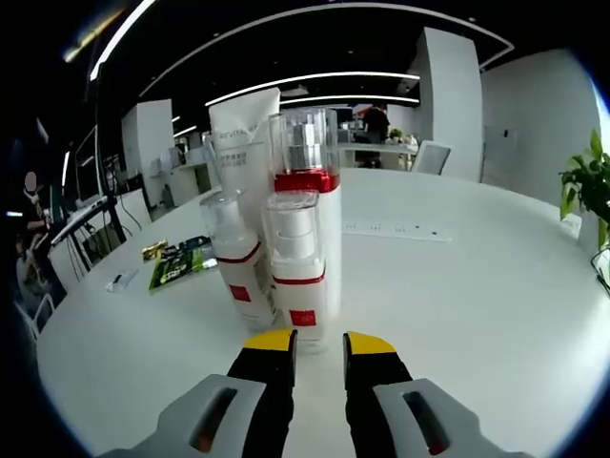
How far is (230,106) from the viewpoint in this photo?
0.359 ft

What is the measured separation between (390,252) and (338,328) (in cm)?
14.1

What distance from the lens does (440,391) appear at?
46mm

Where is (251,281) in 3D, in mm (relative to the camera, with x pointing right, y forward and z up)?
(-46, 132, -29)

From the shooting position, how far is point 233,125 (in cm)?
11.4

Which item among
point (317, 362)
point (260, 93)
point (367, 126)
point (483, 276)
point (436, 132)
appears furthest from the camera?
point (367, 126)

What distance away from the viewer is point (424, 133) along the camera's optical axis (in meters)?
2.172

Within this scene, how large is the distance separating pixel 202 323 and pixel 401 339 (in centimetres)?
19.0

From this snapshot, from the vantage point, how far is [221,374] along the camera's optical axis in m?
0.123

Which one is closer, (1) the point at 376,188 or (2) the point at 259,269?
(2) the point at 259,269

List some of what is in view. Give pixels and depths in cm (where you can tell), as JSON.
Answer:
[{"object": "green card", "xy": [176, 266], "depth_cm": 24.9}, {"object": "small pump bottle", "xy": [232, 253], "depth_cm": 12.3}, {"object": "white tube", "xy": [246, 144], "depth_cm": 11.8}, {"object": "plant", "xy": [591, 182]}, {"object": "small clear-capped bottle", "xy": [297, 266]}, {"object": "white table", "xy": [458, 285], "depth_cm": 19.1}]

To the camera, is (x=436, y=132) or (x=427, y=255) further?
(x=436, y=132)

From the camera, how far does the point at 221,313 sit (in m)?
0.182

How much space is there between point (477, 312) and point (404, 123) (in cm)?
588.3

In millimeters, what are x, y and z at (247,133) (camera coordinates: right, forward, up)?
(-47, 115, 71)

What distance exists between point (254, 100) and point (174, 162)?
402.1cm

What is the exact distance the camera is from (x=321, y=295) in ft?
0.370

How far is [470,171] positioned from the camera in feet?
6.419
